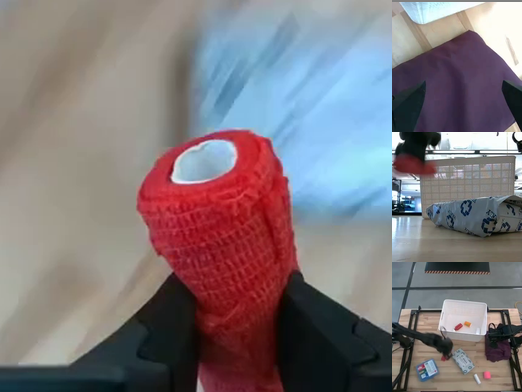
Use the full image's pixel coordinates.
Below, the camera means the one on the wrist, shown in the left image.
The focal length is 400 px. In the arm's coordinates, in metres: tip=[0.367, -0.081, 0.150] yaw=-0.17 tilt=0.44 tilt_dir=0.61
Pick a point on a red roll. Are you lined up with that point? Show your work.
Red roll: pixel (221, 240)
Going straight down, the gripper lands at: (139, 235)
Error right in the image ~ -0.016 m (measured parallel to the ground, though from here the point appears right of the landing spot)
Error up in the image ~ 0.016 m
Image right, in the arm's axes = (cos(yaw), sin(yaw)) = (cos(-0.17), sin(-0.17)) = (0.986, -0.169)
Image up, in the arm's axes = (-sin(yaw), cos(yaw)) = (0.169, 0.986)
Move = error right * image right + error up * image up = -0.016 * (0.986, -0.169) + 0.016 * (0.169, 0.986) = (-0.013, 0.018) m
Goal = tip + move = (0.367, -0.081) + (-0.013, 0.018) = (0.354, -0.063) m
Distance to move = sqrt((-0.013)**2 + 0.018**2) = 0.022 m
Lined up (within 0.02 m)? 0.022 >= 0.02, so no
